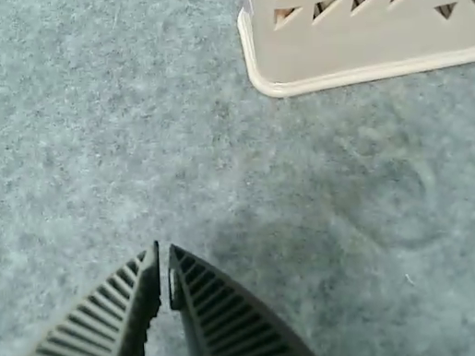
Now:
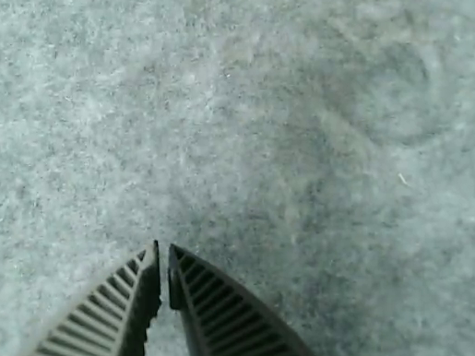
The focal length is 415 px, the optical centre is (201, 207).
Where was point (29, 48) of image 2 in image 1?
[77, 156]
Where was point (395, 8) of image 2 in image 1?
[391, 130]
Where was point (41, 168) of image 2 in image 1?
[80, 260]
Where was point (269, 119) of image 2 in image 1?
[284, 221]
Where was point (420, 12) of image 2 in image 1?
[414, 133]
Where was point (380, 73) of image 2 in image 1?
[381, 184]
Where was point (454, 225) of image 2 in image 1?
[459, 324]
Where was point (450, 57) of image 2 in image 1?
[443, 172]
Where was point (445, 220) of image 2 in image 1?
[451, 319]
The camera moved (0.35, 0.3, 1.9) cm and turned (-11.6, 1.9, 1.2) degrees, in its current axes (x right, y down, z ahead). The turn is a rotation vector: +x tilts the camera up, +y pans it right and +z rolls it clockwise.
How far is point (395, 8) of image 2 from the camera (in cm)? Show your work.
In image 1: (391, 130)
Lens distortion: small
Without the rotation = (391, 130) rotated by (11.6, -1.9, -1.2) degrees = (383, 36)
Parallax in y = 36 - 8 = 28 px
Pixels from centre = 36 - 207 = -171 px
Depth = (focal length · move down - pixels from centre · move ahead) / parallax = (415 · 0.3 - (-171) · 1.9) / 28 = (124.5 - (-324.9)) / 28 = 449.4 / 28 = 16.1 cm
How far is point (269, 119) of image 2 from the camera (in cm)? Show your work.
In image 1: (284, 221)
Lens distortion: small
Without the rotation = (284, 221) rotated by (11.6, -1.9, -1.2) degrees = (270, 135)
Parallax in y = 135 - 119 = 16 px
Pixels from centre = 135 - 207 = -72 px
Depth = (focal length · move down - pixels from centre · move ahead) / parallax = (415 · 0.3 - (-72) · 1.9) / 16 = (124.5 - (-136.8)) / 16 = 261.3 / 16 = 16.3 cm
